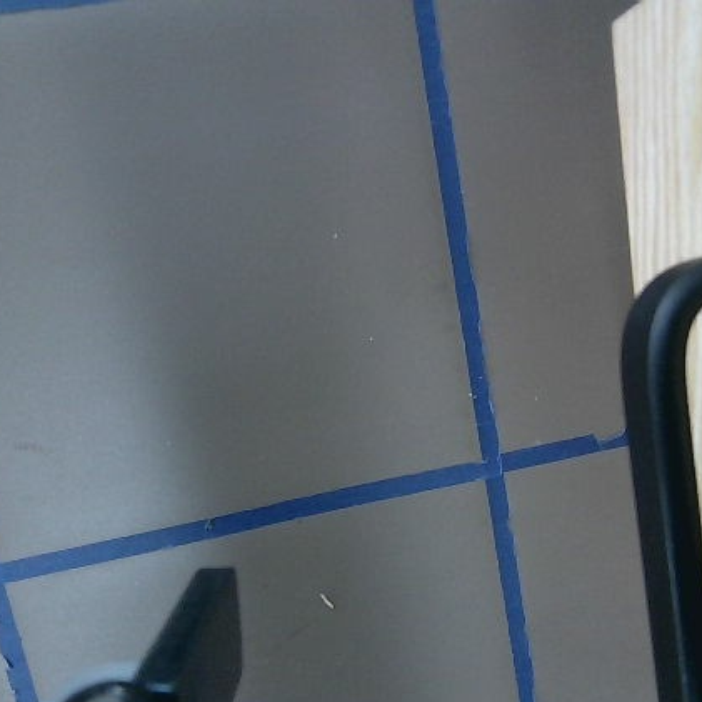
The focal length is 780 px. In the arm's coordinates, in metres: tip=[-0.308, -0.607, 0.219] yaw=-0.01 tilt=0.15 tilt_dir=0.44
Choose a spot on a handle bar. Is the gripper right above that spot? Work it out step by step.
Handle bar: pixel (664, 499)
Spot straight below the gripper: (388, 416)
Gap right in the image ≈ 0.030 m
Gap up in the image ≈ 0.023 m (as if seen from straight overhead; perspective puts the point's pixel below the landing spot)
Image right, in the arm's axes = (cos(yaw), sin(yaw)) = (cos(-0.01), sin(-0.01)) = (1.000, -0.010)
Image up, in the arm's axes = (-sin(yaw), cos(yaw)) = (0.010, 1.000)
Move = gap right × image right + gap up × image up = 0.030 × (1.000, -0.010) + 0.023 × (0.010, 1.000) = (0.030, 0.023) m
Goal = tip + move = (-0.308, -0.607) + (0.030, 0.023) = (-0.278, -0.584) m
Length of the move = √(0.030² + 0.023²) = 0.038 m
Lined up (within 0.02 m)? 0.038 ≥ 0.02, so no
